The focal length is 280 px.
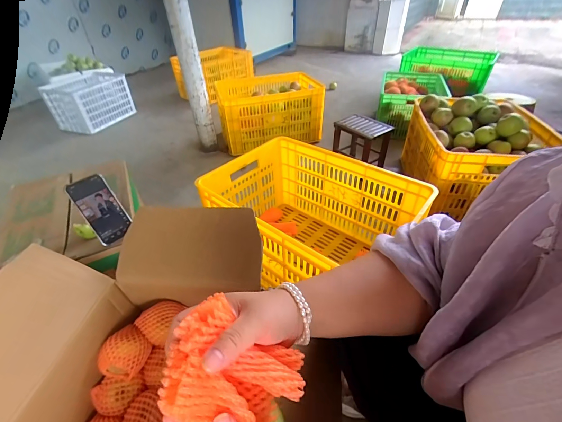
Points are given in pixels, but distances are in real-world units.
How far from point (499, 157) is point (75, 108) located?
2.302 meters

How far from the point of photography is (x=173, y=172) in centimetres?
154.7

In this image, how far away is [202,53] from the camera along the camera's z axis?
246.5 centimetres

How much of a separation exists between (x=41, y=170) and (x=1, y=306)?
1.476 meters

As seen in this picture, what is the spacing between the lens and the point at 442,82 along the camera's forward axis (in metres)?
2.030

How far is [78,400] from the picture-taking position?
46.6 centimetres

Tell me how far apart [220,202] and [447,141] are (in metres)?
0.987

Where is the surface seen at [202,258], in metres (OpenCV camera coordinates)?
(-0.144, 0.087, 0.510)

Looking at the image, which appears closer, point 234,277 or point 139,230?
point 234,277

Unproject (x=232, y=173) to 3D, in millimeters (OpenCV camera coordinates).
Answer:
(-167, -129, 940)

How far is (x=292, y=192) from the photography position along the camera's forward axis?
1.183m

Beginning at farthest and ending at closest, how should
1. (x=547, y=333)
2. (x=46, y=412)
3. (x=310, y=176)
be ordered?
(x=310, y=176)
(x=46, y=412)
(x=547, y=333)

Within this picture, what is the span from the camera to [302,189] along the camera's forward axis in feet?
3.749

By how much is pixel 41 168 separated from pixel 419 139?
1.970 metres

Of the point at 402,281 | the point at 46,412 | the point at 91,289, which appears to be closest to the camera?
the point at 402,281

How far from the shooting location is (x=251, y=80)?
199.9 cm

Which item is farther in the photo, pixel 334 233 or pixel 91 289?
pixel 334 233

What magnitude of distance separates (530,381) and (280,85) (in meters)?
1.764

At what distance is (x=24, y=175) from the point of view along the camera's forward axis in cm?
154.6

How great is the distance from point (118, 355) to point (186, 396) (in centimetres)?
37.9

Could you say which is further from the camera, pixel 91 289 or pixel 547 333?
pixel 91 289

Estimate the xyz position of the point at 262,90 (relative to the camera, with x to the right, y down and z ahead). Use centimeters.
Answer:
(-11.8, -75.2, 172.5)

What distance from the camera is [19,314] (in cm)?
43.4
